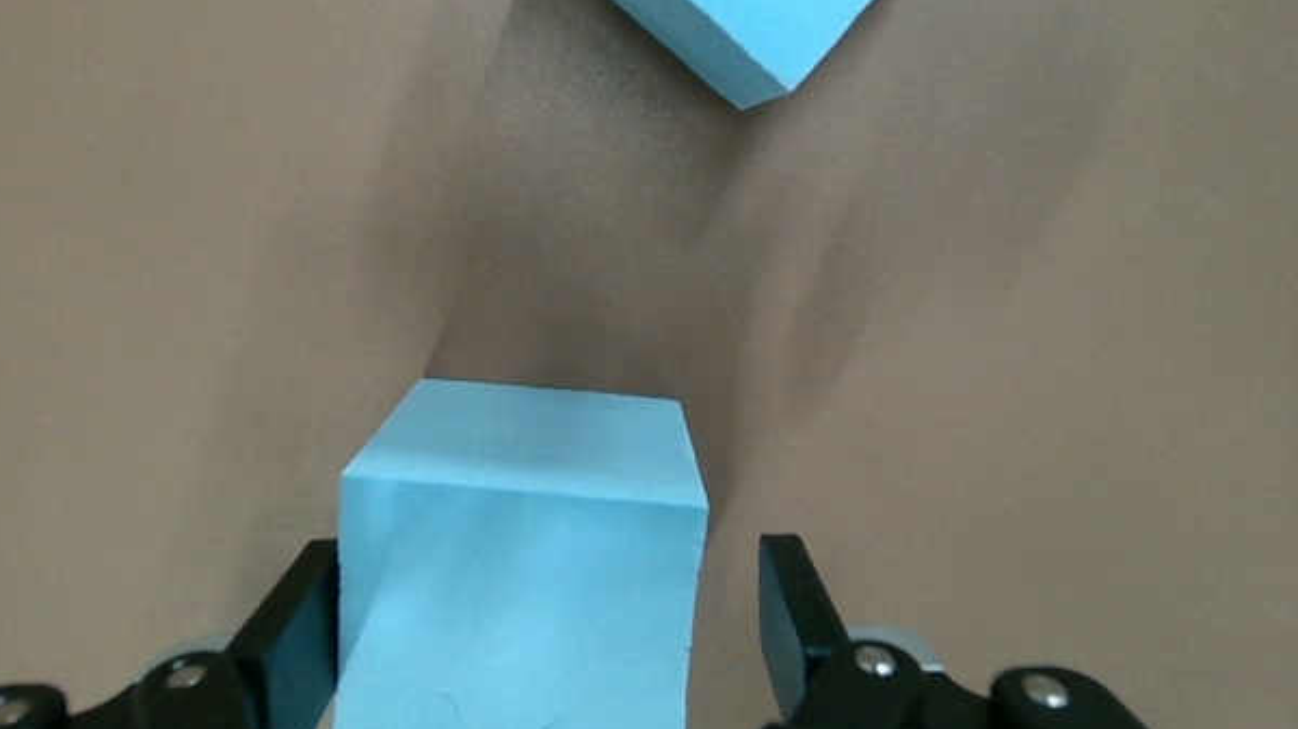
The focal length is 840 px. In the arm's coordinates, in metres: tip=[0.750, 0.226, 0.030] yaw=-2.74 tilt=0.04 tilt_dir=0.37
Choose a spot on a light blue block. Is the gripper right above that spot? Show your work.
Light blue block: pixel (513, 589)
Where the gripper would land: (555, 563)
Offset right in the picture ≈ -0.004 m
Offset up in the picture ≈ 0.009 m (measured in the arm's xy plane; from this camera angle, the point appears below the landing spot)
Picture right, in the arm's axes = (cos(yaw), sin(yaw)) = (cos(-2.74), sin(-2.74)) = (-0.920, -0.391)
Picture up, in the arm's axes = (-sin(yaw), cos(yaw)) = (0.391, -0.920)
Move = offset right · picture right + offset up · picture up = -0.004 · (-0.920, -0.391) + 0.009 · (0.391, -0.920) = (0.007, -0.007) m
Goal = tip + move = (0.750, 0.226) + (0.007, -0.007) = (0.757, 0.219) m
Length of the move = √(0.007² + (-0.007)²) = 0.010 m
Lined up (within 0.02 m)? 0.010 < 0.02, so yes
